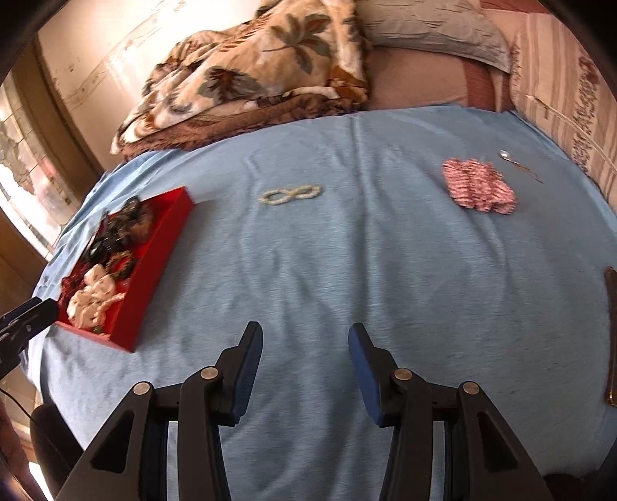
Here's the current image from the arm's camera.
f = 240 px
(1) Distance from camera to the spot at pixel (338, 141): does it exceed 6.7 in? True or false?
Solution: true
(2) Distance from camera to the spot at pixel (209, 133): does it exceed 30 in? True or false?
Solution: false
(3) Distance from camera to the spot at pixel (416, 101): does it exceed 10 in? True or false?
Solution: true
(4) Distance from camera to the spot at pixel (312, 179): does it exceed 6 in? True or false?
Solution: true
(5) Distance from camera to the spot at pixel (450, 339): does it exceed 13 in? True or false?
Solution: false
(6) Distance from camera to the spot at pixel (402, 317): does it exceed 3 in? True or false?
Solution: true
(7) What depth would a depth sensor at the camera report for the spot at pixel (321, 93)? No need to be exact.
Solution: 16 in
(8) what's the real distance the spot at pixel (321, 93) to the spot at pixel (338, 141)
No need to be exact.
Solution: 7 in
